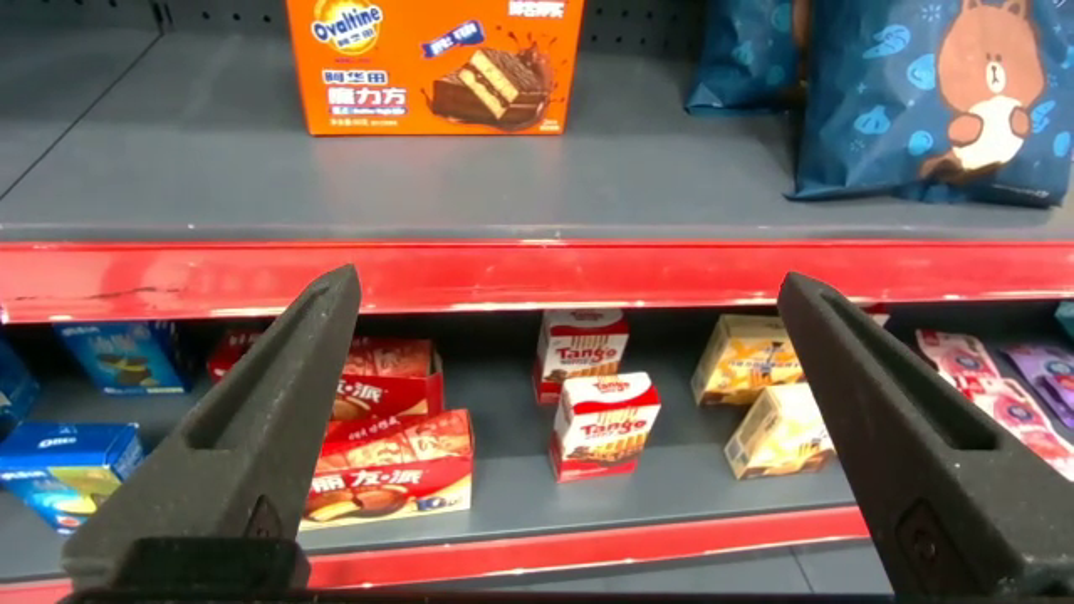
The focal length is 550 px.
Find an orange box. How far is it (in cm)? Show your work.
Pixel: (415, 67)
Opposite edges: (297, 67), (573, 67)
Size in pixels = 573 - 297 = 276 px
Real size ≈ 16.1 cm
Depth = focal length * real size / size in pixels = 550 * 16.1 / 276 = 32.1 cm
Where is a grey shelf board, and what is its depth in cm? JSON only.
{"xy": [192, 161], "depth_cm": 30.7}
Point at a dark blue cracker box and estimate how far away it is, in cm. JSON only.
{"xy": [128, 353], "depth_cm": 58.9}
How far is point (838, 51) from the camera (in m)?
0.337
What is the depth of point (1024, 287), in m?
0.350
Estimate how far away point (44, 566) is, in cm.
51.2
